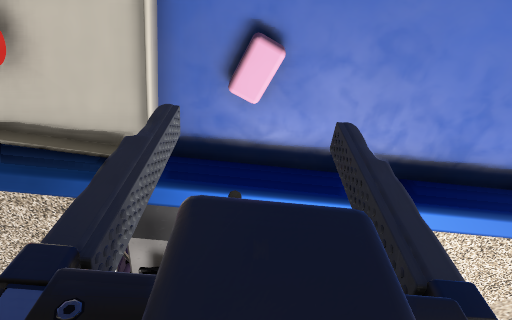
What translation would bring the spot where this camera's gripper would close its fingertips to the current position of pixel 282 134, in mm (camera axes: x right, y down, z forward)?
(24, -6, 122)

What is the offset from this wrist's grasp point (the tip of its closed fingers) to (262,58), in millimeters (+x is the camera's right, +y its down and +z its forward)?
(4, -59, 69)

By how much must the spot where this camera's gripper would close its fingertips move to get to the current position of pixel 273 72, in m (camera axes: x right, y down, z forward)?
(0.013, -0.050, 0.075)

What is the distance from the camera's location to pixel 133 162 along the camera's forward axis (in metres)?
0.112

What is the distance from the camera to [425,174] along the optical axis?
12.23 inches

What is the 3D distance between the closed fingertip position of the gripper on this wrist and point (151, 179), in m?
0.066

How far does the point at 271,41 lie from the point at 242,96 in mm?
47

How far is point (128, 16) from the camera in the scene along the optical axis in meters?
0.235

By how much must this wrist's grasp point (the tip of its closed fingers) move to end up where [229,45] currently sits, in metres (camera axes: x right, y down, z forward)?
(-0.022, -0.073, 0.082)

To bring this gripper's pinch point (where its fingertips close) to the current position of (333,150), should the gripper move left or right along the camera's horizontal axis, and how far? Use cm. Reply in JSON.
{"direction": "right", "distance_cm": 3.9}

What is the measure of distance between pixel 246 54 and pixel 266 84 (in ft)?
0.090

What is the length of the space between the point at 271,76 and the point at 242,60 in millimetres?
25

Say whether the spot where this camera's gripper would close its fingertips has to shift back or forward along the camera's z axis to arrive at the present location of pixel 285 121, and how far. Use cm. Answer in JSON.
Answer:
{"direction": "forward", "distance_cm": 11.5}

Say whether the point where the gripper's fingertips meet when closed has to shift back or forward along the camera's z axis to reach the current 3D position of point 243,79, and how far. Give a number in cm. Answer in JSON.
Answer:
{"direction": "forward", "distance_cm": 7.8}

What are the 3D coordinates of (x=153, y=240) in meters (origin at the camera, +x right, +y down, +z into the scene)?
(-0.253, 0.199, 0.782)

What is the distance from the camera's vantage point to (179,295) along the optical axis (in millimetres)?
35

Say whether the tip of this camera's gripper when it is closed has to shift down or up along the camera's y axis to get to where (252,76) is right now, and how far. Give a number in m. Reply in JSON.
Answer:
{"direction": "up", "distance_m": 0.047}

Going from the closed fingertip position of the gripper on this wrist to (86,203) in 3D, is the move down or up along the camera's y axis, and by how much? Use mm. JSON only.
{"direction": "down", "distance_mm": 30}

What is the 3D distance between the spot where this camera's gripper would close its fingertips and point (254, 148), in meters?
0.130

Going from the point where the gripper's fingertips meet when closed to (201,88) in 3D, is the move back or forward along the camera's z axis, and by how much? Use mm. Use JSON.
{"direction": "forward", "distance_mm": 100}
